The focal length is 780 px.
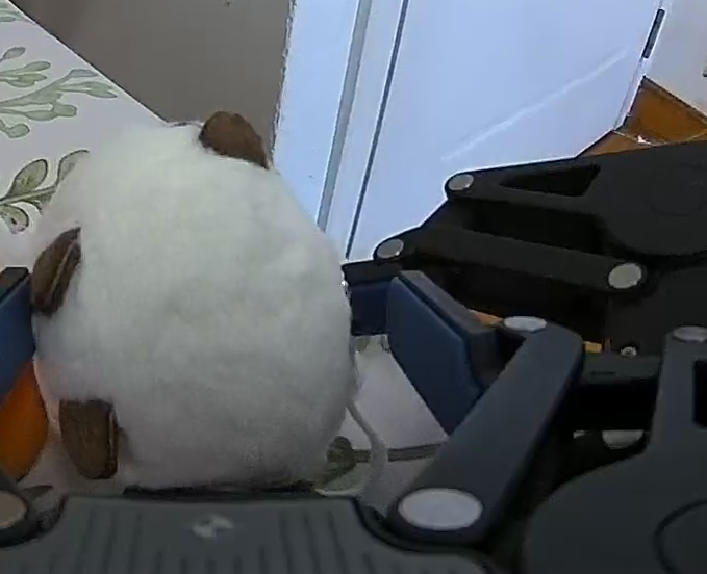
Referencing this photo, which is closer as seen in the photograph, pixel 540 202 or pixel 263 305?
pixel 263 305

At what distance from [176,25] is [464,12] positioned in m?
0.316

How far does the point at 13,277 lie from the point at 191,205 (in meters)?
0.037

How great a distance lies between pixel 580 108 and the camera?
4.136 feet

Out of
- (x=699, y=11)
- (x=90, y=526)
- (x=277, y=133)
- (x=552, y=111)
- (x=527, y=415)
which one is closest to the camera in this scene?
(x=90, y=526)

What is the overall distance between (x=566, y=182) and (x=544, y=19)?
85.7 centimetres

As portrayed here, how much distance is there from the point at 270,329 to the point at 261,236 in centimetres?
1.8

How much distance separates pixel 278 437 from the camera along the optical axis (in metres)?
0.149

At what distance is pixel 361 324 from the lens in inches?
6.84

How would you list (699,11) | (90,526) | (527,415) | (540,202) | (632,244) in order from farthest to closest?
(699,11), (540,202), (632,244), (527,415), (90,526)

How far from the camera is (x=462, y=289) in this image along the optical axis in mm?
185

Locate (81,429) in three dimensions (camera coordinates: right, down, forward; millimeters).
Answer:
(-50, 29, 141)

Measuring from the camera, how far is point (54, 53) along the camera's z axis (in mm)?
324

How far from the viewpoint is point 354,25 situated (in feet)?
2.270

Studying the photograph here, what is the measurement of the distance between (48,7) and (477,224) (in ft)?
2.882

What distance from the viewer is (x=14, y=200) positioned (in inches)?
10.04

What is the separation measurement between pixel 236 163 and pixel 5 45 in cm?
23.3

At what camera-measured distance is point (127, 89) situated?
0.855 metres

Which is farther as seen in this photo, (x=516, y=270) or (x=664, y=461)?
(x=516, y=270)

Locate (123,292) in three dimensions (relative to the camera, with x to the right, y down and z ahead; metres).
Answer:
(-0.042, 0.002, 0.139)

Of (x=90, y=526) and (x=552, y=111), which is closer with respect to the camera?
(x=90, y=526)

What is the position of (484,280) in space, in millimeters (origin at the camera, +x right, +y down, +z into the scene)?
(30, -1, 178)

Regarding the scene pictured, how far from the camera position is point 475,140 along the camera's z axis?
102.8cm
